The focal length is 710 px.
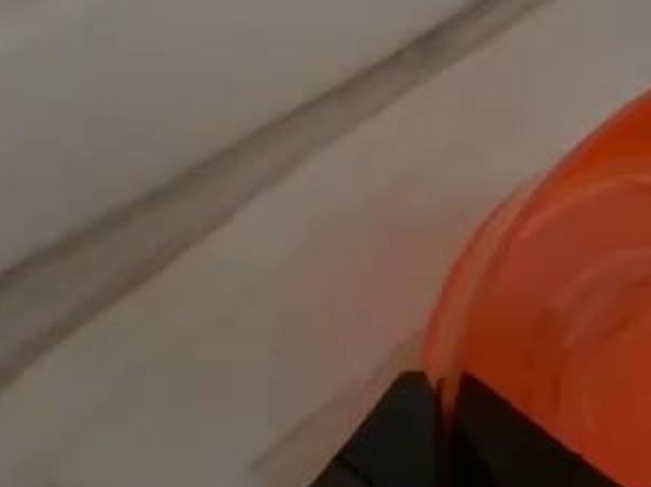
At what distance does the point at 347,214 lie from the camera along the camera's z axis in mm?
157

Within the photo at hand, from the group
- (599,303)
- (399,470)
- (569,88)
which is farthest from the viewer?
(569,88)

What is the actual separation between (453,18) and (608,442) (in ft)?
0.333

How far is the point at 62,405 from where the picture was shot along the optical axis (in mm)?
140

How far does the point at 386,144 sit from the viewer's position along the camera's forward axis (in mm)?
160

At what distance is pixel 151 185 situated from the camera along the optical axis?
0.481 ft

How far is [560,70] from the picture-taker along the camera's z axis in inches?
6.78

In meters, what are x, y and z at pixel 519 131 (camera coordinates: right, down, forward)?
(0.047, -0.027, 0.169)

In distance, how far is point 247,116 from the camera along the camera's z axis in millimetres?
152

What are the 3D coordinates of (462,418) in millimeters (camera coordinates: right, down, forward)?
(17, 22, 85)

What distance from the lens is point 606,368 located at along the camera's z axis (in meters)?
0.142

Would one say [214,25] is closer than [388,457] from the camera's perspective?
No

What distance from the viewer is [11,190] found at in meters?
0.140

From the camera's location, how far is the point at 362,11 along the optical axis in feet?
0.527

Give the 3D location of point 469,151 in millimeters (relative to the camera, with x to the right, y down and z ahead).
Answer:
(34, -22, 165)

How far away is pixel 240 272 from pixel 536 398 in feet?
0.218

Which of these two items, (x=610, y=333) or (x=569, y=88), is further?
(x=569, y=88)

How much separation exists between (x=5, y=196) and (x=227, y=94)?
48 millimetres

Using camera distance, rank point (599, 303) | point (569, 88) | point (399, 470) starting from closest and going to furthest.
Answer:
point (399, 470) → point (599, 303) → point (569, 88)

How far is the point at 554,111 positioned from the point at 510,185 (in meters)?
0.022

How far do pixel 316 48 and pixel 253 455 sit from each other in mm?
89

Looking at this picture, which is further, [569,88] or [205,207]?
[569,88]
